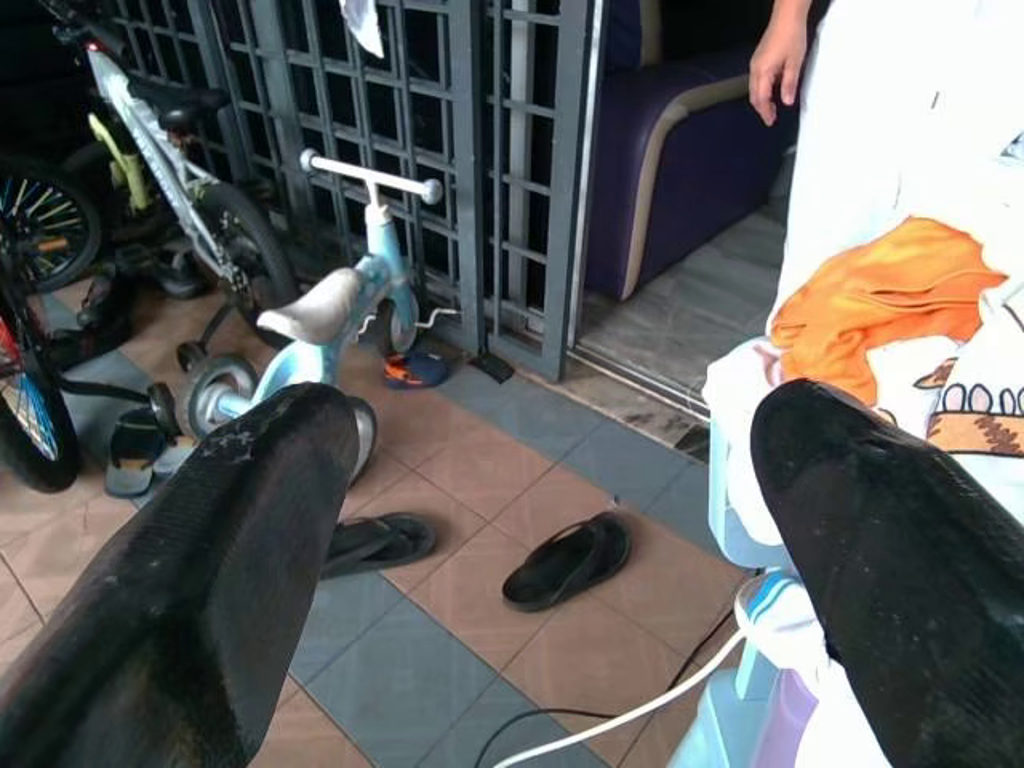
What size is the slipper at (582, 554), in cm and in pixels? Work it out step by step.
True span ≈ 21.9 cm
Edge pixels: (504, 594), (627, 533)
Apparent span = sqrt((627 - 504)^2 + (594 - 533)^2) = 137 px
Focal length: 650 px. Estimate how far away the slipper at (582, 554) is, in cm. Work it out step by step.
Distance from the camera = focal length * true span / apparent span = 650 * 21.9 / 137 = 103.9 cm
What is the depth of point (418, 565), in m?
1.025
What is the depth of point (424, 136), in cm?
127.9
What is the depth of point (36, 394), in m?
1.092
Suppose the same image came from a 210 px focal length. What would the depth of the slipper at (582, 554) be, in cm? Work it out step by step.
Distance from the camera = focal length * true span / apparent span = 210 * 21.9 / 137 = 33.6 cm
